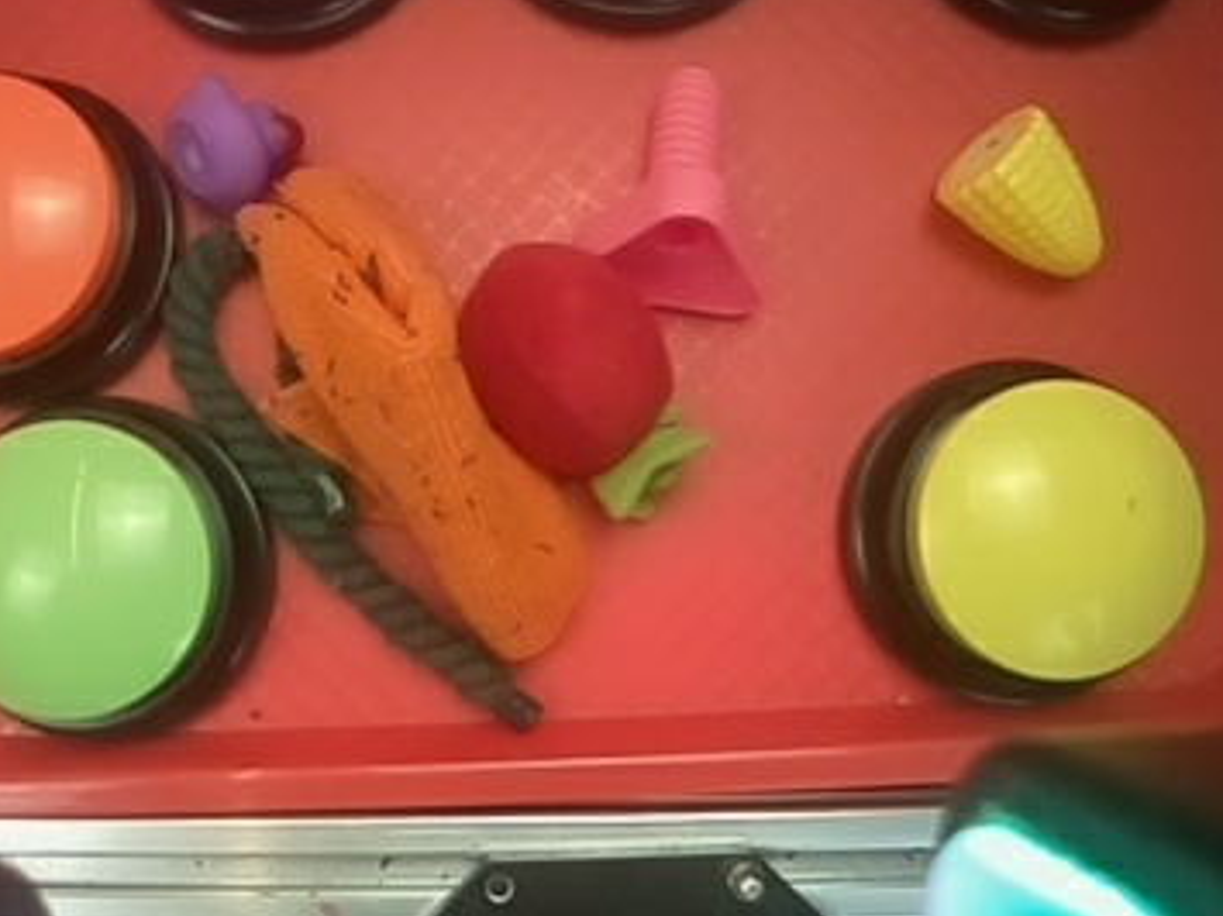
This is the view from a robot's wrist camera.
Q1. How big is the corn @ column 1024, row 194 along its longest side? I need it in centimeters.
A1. 4.4 cm

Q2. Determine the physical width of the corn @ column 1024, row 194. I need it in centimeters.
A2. 2.7 cm

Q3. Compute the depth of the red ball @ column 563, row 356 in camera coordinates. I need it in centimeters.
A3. 26.3 cm

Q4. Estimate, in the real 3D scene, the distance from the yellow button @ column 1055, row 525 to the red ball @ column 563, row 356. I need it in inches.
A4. 4.7 in

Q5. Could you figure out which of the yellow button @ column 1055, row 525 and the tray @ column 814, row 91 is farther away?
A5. the tray

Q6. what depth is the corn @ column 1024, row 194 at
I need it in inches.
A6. 10.8 in

